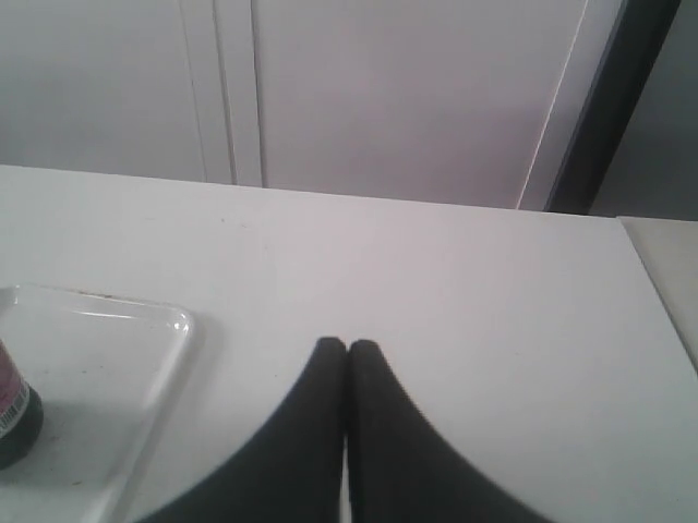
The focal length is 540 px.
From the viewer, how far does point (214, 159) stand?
1.161 metres

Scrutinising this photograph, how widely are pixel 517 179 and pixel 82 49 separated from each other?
893mm

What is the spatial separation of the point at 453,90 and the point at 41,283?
0.769 m

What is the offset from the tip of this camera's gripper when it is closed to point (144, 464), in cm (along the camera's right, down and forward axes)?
(-14.2, 12.6, 26.0)

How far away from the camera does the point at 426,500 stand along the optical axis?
2.47 inches

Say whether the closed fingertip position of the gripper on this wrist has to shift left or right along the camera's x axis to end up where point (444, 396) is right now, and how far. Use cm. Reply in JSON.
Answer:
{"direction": "right", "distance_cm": 7.8}

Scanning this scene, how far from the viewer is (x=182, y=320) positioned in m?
0.472

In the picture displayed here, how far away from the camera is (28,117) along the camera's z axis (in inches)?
44.59

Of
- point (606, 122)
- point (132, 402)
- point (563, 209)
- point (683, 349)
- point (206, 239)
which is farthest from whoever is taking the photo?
point (563, 209)

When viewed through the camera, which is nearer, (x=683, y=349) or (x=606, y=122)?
(x=683, y=349)

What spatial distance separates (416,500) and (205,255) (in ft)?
1.680

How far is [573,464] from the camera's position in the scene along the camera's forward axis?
391 millimetres

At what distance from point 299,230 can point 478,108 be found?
58.9 cm

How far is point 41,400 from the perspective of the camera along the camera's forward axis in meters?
0.414

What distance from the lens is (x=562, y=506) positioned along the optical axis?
368mm

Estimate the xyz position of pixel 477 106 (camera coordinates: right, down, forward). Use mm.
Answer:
(246, -256, 1029)

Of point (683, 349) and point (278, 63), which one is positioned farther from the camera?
point (278, 63)

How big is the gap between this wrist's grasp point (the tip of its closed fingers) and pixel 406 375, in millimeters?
338

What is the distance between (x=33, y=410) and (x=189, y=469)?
0.380 ft

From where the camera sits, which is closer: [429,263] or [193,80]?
[429,263]

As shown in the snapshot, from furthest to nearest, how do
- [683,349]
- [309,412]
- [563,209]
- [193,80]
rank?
[563,209], [193,80], [683,349], [309,412]

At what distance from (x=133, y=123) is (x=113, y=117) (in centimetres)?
4.0

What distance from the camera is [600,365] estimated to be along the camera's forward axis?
0.460 metres

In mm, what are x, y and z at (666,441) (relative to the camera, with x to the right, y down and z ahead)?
(240, 152, 408)

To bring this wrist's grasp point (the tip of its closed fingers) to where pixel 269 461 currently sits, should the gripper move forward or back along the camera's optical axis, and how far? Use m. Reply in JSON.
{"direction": "back", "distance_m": 0.049}

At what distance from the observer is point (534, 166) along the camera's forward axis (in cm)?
109.9

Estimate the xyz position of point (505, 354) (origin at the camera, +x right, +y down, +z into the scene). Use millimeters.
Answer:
(136, 99, 465)
